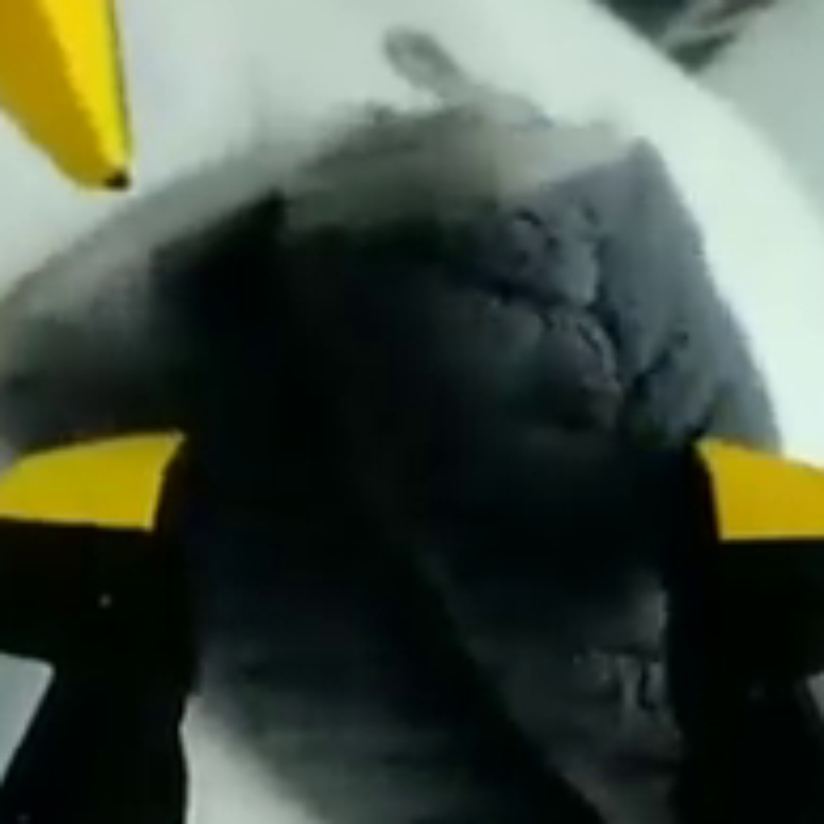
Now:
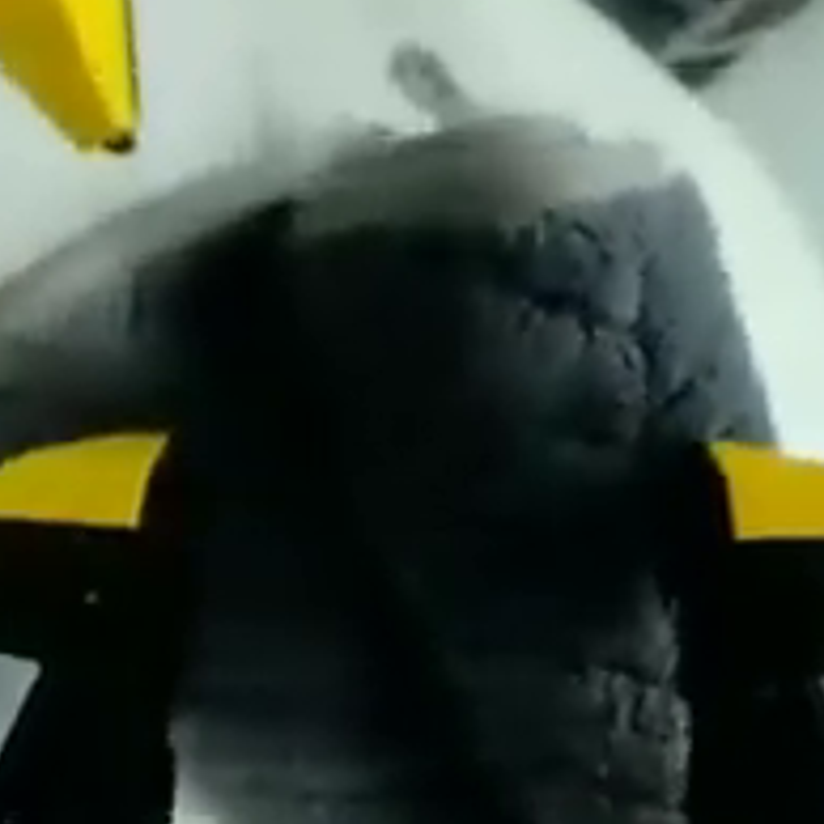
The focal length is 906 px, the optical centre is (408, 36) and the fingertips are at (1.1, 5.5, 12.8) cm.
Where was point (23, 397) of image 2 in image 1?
[48, 383]
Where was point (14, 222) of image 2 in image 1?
[34, 223]
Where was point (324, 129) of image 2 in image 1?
[319, 118]
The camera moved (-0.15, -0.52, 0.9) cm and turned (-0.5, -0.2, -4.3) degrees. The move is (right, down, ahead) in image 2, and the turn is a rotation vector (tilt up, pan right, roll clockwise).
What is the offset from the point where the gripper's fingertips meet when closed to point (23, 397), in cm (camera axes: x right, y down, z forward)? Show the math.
Same point in image 1: (48, 383)
Lens distortion: too large to triangulate
Depth by eye ≈ 13.6 cm
Right of the camera ≈ -6.6 cm
Down from the camera ≈ 6.2 cm
Offset = (right, down, depth) − fingertips = (-6.6, 6.2, 13.6) − (1.1, 5.5, 12.8) = (-7.7, 0.7, 0.8) cm
Is that point where the fingertips would close? no
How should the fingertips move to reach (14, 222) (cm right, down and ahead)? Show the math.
Same point in image 1: (34, 223)
Lens distortion: large, but it mostly cancels out here
Without the rotation = (34, 223) rotated by (0.5, 0.2, 4.3) degrees = (26, 186)
Shift in y = 186 − 222 = -36 px
Pixels from centre = 186 − 36 = 150 px
Depth = (focal length × move down − pixels from centre × move ahead) / shift = (906 × (-0.52) − 150 × 0.9) / (-36) = (-471.12 − 135) / (-36) = -606.12 / (-36) = 16.8 cm
Right of the camera ≈ -8.0 cm
Down from the camera ≈ 3.8 cm
Offset = (right, down, depth) − fingertips = (-8.0, 3.8, 16.8) − (1.1, 5.5, 12.8) = (-9.1, -1.7, 4.0) cm
Is that point where the fingertips would close? no
